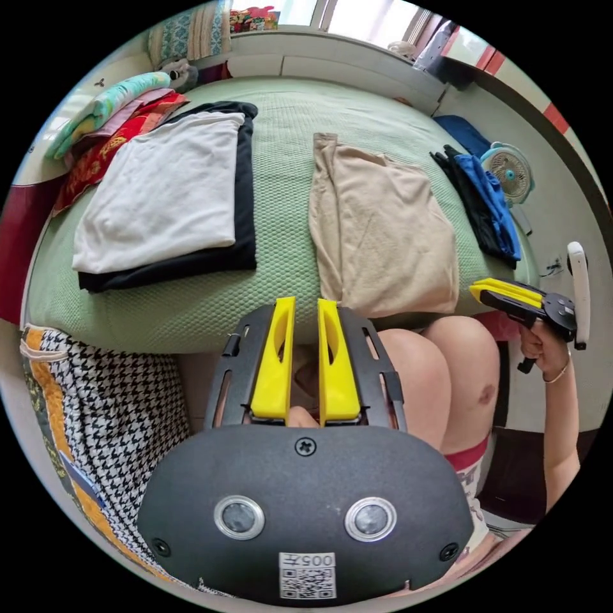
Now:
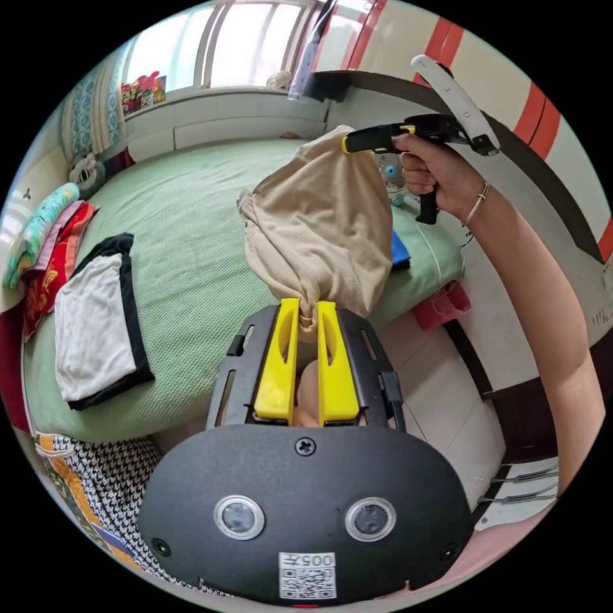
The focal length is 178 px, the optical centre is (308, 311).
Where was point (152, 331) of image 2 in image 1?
[269, 207]
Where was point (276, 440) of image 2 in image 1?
on the gripper
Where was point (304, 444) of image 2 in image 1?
on the gripper
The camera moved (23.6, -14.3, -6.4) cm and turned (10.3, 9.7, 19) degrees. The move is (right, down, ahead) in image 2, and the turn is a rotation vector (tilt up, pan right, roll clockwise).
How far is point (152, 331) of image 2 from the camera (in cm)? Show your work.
Match in image 1: (269, 207)
Lens distortion: too large to triangulate
Depth by eye ≈ 35.1 cm
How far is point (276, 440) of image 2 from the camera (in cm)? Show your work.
Match in image 1: it moves with the camera, so can't triangulate
Depth by eye ≈ 4.9 cm
